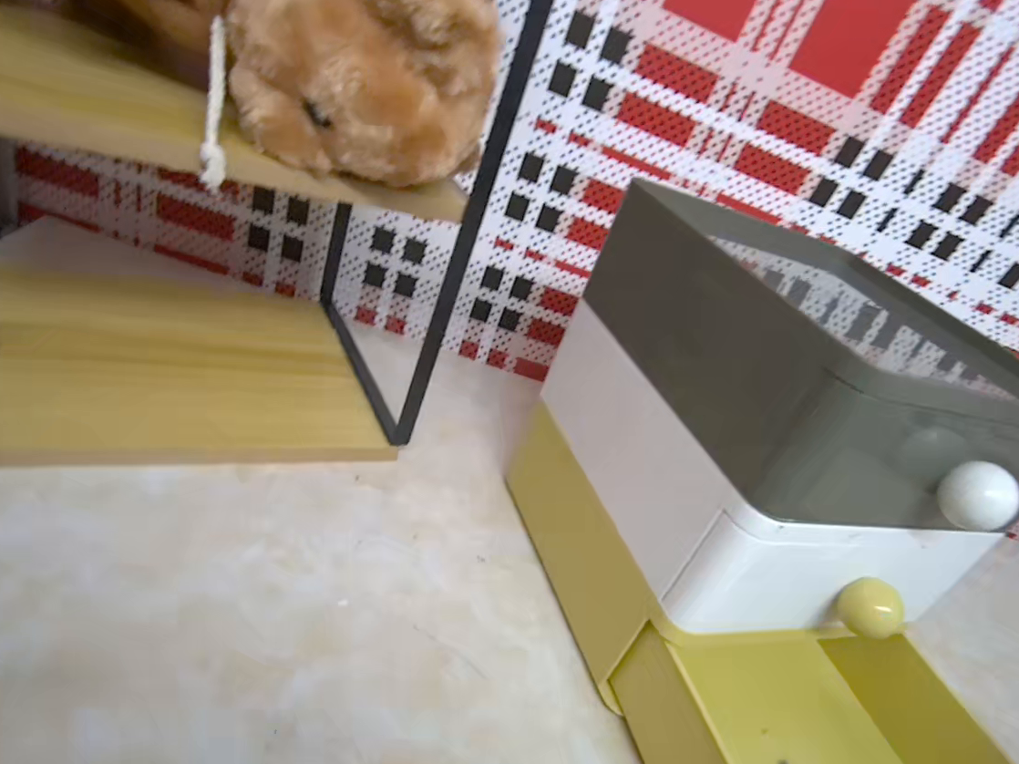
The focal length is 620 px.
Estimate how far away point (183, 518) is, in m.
0.34
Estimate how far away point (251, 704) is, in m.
0.28
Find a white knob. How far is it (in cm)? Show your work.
Position in the image: (976, 492)
Endpoints: (977, 530), (980, 461)
Span in pixels = √((980 − 977)² + (530 − 461)²) = 69 px
Real span ≈ 2.8 cm
Distance from the camera = focal length × real span ÷ span in pixels = 620 × 2.8 ÷ 69 = 25.2 cm
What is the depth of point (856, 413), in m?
0.23
